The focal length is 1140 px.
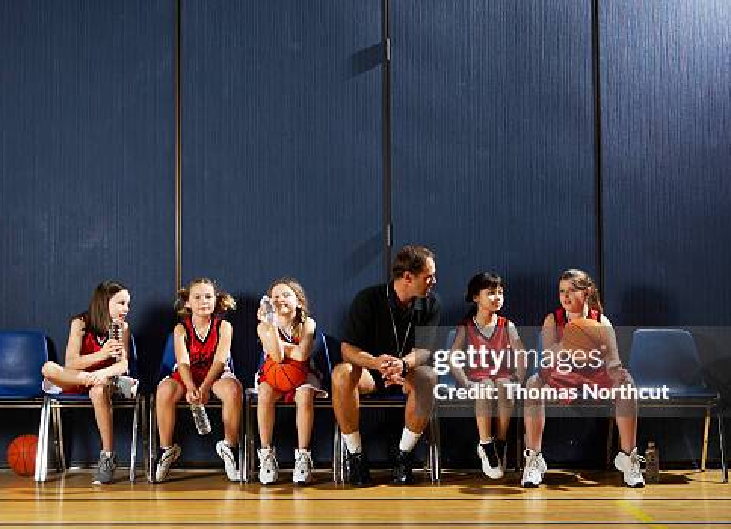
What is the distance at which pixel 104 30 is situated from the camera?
6477mm

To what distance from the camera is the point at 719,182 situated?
647 centimetres

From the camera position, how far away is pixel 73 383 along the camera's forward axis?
573cm

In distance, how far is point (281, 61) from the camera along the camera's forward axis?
21.2ft

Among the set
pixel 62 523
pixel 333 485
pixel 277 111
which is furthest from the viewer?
pixel 277 111

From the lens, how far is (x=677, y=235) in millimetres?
6444

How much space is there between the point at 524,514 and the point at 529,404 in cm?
118

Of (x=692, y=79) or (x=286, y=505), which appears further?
(x=692, y=79)

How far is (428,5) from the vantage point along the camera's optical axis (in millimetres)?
6496

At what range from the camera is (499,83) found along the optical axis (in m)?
6.49

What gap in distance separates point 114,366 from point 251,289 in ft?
3.10

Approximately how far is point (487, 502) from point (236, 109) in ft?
9.05

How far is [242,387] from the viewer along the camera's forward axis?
5.84 meters

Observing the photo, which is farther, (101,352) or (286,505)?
(101,352)

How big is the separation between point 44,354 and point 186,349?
0.89 meters

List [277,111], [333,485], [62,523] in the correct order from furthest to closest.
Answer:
[277,111]
[333,485]
[62,523]

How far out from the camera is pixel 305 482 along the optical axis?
551 cm

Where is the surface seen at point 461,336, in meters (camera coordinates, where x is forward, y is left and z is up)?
(6.00, -0.50, -0.38)

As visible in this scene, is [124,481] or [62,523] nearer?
[62,523]

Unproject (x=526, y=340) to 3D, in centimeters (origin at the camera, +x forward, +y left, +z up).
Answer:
(634, -89, -42)

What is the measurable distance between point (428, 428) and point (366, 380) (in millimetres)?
764

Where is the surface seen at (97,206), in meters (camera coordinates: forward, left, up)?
(6.41, 1.52, 0.33)

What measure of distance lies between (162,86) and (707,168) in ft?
10.2
